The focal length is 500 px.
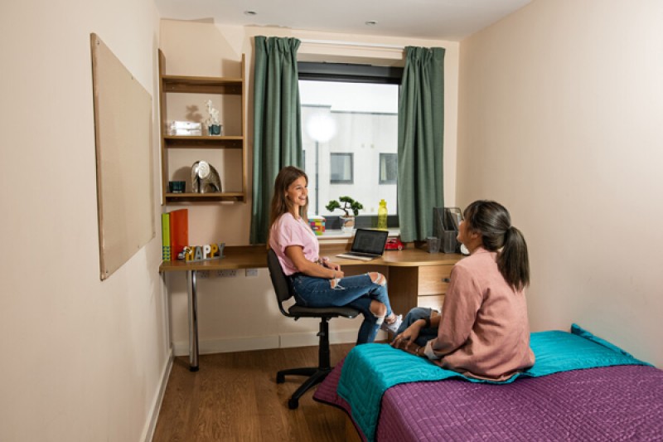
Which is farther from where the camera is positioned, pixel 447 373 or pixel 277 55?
pixel 277 55

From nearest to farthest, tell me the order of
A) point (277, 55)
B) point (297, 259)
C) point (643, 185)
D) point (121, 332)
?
point (121, 332) < point (643, 185) < point (297, 259) < point (277, 55)

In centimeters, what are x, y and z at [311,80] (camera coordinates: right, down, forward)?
(-16, -113, 403)

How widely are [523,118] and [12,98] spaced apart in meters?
2.99

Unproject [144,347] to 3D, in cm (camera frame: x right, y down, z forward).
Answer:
(-96, 65, 259)

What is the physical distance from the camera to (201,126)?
359 centimetres

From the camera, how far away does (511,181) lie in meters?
3.43

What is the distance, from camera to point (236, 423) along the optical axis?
2.78 meters

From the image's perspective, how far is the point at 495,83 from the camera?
3607 millimetres

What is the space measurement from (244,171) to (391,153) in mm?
1323

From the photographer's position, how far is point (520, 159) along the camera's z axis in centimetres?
332

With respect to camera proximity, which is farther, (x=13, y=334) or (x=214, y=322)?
(x=214, y=322)

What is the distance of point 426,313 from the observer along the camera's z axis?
8.89 feet

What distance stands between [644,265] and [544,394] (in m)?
0.88

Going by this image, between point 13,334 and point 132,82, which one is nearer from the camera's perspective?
point 13,334

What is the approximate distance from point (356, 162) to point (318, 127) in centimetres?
43

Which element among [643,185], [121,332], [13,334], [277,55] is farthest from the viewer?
[277,55]

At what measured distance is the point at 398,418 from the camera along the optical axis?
190cm

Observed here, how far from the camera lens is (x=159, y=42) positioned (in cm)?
352

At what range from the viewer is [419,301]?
3.58 metres

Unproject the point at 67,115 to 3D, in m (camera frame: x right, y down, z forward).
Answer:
(-0.72, -0.29, 1.37)

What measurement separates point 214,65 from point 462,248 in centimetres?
228

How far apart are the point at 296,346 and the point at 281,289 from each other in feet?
3.80
